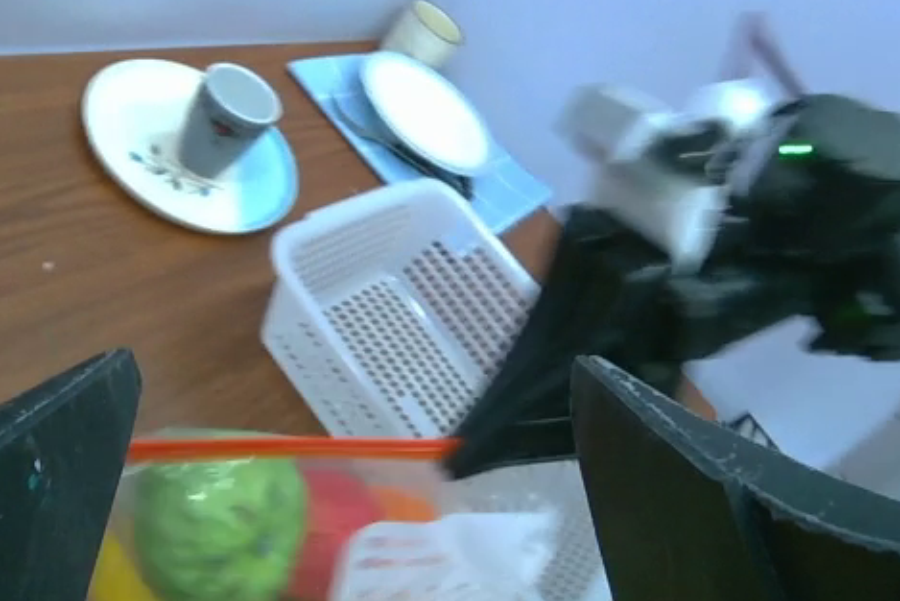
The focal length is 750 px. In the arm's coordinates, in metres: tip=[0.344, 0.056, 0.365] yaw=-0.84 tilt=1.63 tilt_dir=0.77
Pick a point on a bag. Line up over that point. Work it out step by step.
Bag: at (438, 563)
Going straight down, the gripper lands: below the image
Offset right in the image ≈ 0.147 m
Offset up in the image ≈ 0.053 m
Image right, in the arm's axes = (cos(yaw), sin(yaw)) = (cos(-0.84), sin(-0.84)) = (0.667, -0.745)
Image up, in the arm's axes = (-sin(yaw), cos(yaw)) = (0.745, 0.667)
Move = offset right × image right + offset up × image up = 0.147 × (0.667, -0.745) + 0.053 × (0.745, 0.667) = (0.138, -0.074) m
Target = tip + move = (0.344, 0.056) + (0.138, -0.074) = (0.482, -0.018) m
Distance to move = √(0.138² + (-0.074)²) = 0.157 m
Already lined up (within 0.02 m)? 0.157 ≥ 0.02, so no
